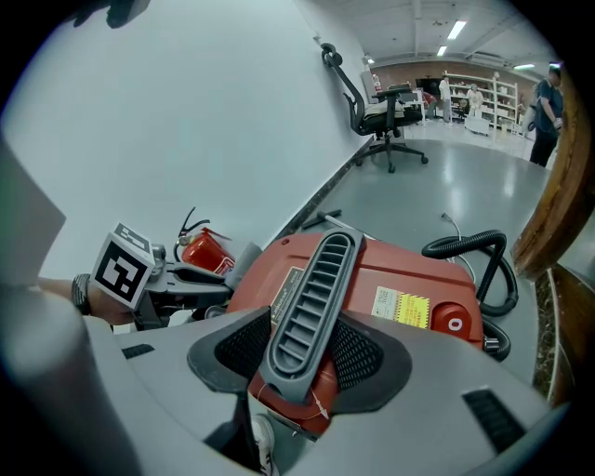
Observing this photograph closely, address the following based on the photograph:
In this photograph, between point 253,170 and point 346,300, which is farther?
point 253,170

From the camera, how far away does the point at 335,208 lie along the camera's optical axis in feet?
3.006

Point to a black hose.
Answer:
[473, 242]

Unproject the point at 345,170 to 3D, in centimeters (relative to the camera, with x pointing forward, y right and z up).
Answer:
(119.3, 43.4, 63.8)

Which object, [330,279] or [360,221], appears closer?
[330,279]

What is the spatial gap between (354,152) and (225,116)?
1299 millimetres

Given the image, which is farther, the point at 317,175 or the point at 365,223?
the point at 317,175

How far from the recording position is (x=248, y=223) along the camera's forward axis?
0.641 meters

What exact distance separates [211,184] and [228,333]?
22.70 inches

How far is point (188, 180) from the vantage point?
41.0cm

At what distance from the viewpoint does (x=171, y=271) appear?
0.168 m

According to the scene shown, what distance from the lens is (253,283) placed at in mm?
154

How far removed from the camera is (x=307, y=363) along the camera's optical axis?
0.067m

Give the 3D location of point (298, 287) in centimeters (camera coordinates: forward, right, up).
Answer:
(10.4, 0.0, -3.7)

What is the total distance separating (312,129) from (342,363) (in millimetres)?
1090

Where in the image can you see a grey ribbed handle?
[316, 298]

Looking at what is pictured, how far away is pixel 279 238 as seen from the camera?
795mm

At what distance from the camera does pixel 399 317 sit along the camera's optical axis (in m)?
0.087

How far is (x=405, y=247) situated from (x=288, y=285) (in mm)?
643
